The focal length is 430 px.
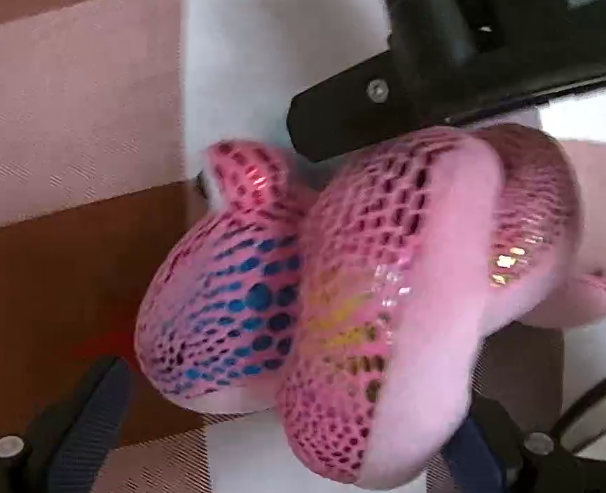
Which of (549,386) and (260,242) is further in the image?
(549,386)

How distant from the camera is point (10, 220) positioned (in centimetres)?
15.1

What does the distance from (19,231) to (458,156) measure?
6.50 inches

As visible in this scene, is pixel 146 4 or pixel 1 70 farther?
pixel 146 4

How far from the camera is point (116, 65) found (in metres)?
0.169

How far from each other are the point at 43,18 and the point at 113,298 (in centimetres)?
14.0

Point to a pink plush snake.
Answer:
(356,291)

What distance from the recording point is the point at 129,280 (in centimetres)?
16.4

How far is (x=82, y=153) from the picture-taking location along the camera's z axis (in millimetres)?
162

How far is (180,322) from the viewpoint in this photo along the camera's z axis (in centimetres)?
11.2

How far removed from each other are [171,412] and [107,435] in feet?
0.243

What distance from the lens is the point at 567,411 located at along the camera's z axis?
0.752 feet

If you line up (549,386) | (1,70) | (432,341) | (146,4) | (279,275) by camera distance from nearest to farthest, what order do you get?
(432,341)
(279,275)
(1,70)
(146,4)
(549,386)

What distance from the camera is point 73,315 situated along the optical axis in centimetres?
15.6

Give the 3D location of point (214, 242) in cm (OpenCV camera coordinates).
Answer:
(-2.3, -0.1, 11.3)

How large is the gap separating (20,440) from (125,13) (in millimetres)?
185

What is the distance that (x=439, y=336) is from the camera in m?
0.081

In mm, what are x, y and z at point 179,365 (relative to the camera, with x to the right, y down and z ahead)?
(-33, 33, 112)
